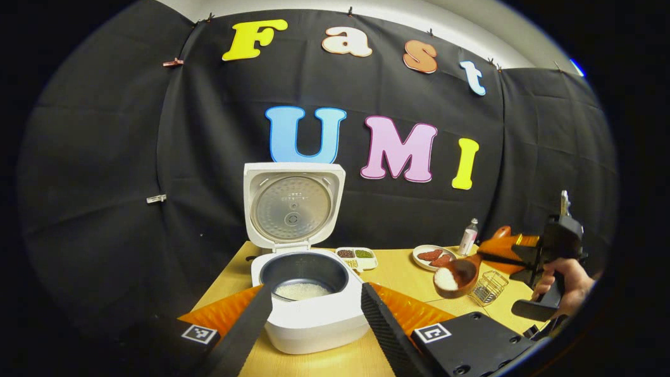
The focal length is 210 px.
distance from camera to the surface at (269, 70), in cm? 69.9 cm
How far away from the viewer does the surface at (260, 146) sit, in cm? 77.7 cm
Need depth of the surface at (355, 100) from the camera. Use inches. 31.0 in
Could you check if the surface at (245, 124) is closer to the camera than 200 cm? yes
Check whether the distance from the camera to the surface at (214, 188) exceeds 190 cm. no
